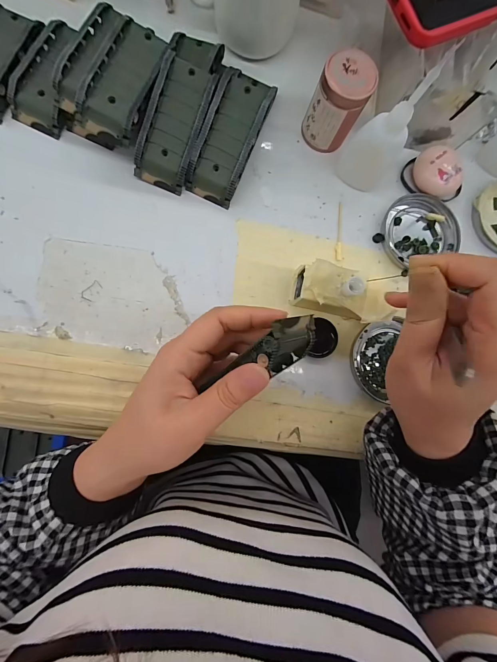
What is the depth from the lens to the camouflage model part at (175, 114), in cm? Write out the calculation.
Opposite edges: (190, 63), (153, 185)
Actual span across the view ≈ 10.8 cm
Span in pixels = √((190 − 153)² + (185 − 63)²) = 127 px
Focal length ≈ 310 px
Distance from the camera = focal length × actual span / span in pixels = 310 × 10.8 / 127 = 26.4 cm
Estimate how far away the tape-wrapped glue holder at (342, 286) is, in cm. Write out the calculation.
Opposite edges: (293, 286), (393, 311)
Actual span across the view ≈ 9.0 cm
Span in pixels = √((393 − 293)² + (311 − 286)²) = 103 px
Distance from the camera = focal length × actual span / span in pixels = 310 × 9.0 / 103 = 27.1 cm
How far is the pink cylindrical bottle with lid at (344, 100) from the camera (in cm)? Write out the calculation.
Opposite edges: (360, 50), (320, 152)
Actual span across the view ≈ 9.8 cm
Span in pixels = √((360 − 320)² + (152 − 50)²) = 110 px
Distance from the camera = focal length × actual span / span in pixels = 310 × 9.8 / 110 = 27.6 cm
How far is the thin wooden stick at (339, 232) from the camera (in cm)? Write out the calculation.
Opposite edges: (338, 202), (338, 262)
Actual span across the view ≈ 5.8 cm
Span in pixels = 262 − 202 = 60 px
Distance from the camera = focal length × actual span / span in pixels = 310 × 5.8 / 60 = 30.0 cm
